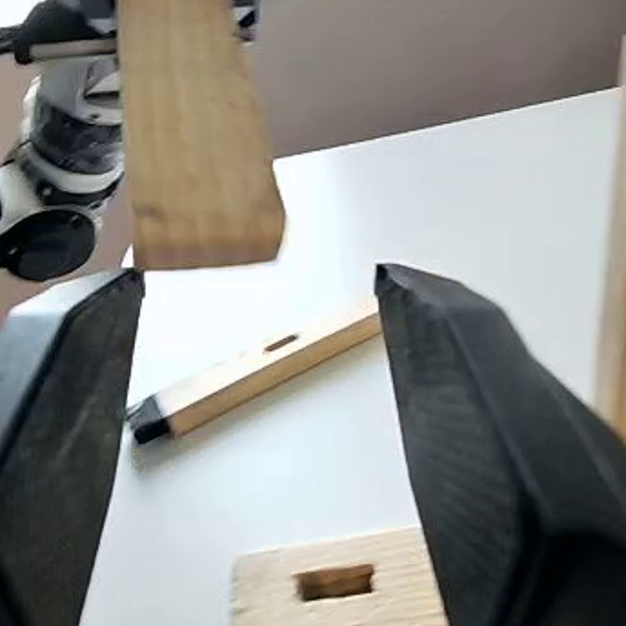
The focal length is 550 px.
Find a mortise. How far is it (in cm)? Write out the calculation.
Pixel: (333, 583)
Edge pixels: (296, 587), (370, 579)
Apparent size = sqrt((370 - 296)**2 + (587 - 579)**2) = 74 px
Physical size ~ 3.4 cm
Depth = focal length * physical size / apparent size = 550 * 3.4 / 74 = 25.3 cm
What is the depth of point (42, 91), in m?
0.340
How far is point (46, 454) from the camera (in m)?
0.064
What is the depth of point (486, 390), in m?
0.063
